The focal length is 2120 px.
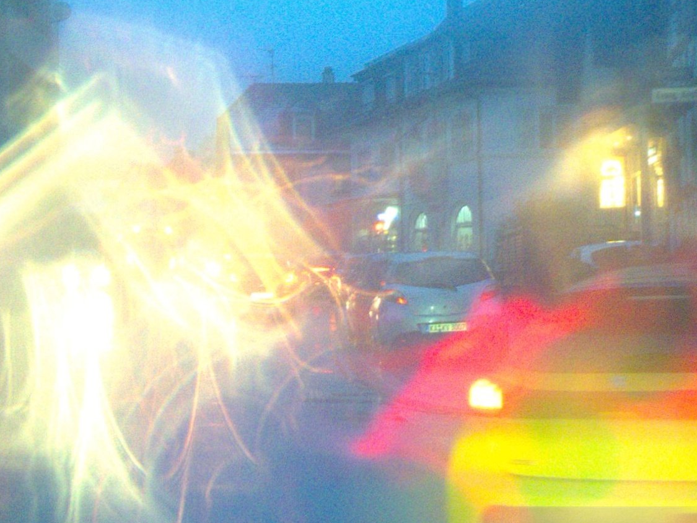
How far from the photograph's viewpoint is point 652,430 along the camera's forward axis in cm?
757

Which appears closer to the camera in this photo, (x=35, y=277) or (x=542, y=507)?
(x=542, y=507)

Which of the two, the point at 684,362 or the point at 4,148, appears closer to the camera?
the point at 684,362

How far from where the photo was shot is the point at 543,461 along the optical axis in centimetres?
776

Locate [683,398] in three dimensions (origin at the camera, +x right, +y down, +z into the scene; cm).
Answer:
(119, 49, 758)

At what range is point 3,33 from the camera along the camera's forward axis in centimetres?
5131

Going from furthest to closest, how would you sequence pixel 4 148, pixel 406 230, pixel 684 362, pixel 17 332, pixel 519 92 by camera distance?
pixel 519 92
pixel 4 148
pixel 17 332
pixel 406 230
pixel 684 362

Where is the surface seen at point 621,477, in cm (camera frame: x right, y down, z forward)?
(98, 76, 759)

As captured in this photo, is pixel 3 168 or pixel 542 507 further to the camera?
pixel 3 168

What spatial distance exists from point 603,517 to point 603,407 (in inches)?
15.8

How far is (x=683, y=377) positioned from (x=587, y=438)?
41 cm

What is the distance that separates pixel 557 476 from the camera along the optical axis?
7.71 meters

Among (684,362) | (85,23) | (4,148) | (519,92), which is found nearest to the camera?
(684,362)

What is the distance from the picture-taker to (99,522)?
11.8 metres

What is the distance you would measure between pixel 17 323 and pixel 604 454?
38.6 meters

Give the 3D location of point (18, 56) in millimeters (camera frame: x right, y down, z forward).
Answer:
(-8442, -5225, 54175)

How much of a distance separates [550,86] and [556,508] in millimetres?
68862

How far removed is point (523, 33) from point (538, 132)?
13.3ft

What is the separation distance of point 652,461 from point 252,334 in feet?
137

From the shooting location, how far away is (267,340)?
49.2 metres

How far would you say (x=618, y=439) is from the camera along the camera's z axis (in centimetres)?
761

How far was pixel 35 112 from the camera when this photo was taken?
2507 inches

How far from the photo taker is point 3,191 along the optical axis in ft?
178
